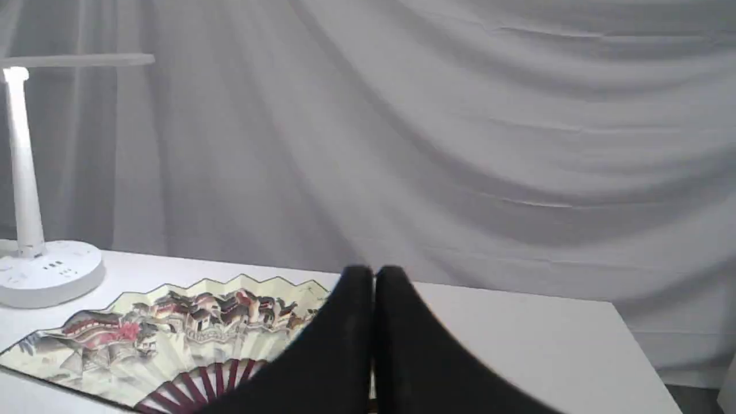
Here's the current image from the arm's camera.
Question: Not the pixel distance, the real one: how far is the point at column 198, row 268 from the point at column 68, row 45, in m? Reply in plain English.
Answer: The estimated distance from the point at column 68, row 45 to the point at column 198, row 268 is 0.951 meters.

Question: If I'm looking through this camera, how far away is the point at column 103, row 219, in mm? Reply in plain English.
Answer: The point at column 103, row 219 appears at a camera distance of 1620 millimeters.

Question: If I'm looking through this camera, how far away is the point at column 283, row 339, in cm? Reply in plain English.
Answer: The z-distance from the camera to the point at column 283, row 339 is 69.1 centimeters.

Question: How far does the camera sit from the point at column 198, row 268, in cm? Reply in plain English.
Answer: The z-distance from the camera to the point at column 198, row 268 is 85.2 centimeters.

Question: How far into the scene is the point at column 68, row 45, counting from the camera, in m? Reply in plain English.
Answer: From the viewpoint of this photo, the point at column 68, row 45 is 1.438 meters away.

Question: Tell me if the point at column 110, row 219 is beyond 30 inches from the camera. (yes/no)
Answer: yes

